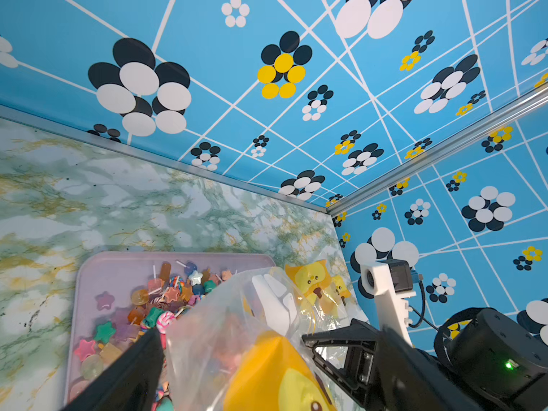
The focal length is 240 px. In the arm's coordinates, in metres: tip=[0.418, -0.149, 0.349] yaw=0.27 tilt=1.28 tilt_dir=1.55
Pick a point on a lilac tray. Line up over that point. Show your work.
Lilac tray: pixel (117, 273)
Spot straight below the gripper: (69, 395)
Offset right in the picture ≈ -0.001 m
Offset up in the picture ≈ 0.137 m
Picture right, in the arm's axes = (cos(yaw), sin(yaw)) = (cos(0.27), sin(0.27)) = (0.964, 0.267)
Picture up, in the arm's axes = (-sin(yaw), cos(yaw)) = (-0.267, 0.964)
Move = offset right × picture right + offset up × picture up = -0.001 × (0.964, 0.267) + 0.137 × (-0.267, 0.964) = (-0.038, 0.132) m
New position = tip + move = (0.418, -0.149) + (-0.038, 0.132) = (0.380, -0.017) m
Length of the move = √((-0.038)² + 0.132²) = 0.137 m
Already lined up (within 0.02 m)? 0.137 ≥ 0.02, so no
